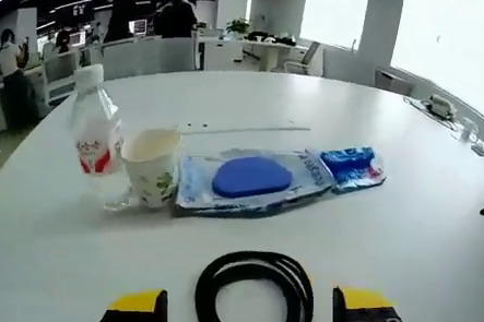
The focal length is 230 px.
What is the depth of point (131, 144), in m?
0.235
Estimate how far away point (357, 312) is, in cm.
7.5
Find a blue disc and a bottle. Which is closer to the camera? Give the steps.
Blue disc: pixel (245, 176), depth ≈ 31.2 cm
Bottle: pixel (94, 120), depth ≈ 18.0 cm
Compare the depths: 18.0 < 31.2
Answer: bottle
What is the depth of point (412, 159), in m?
0.462
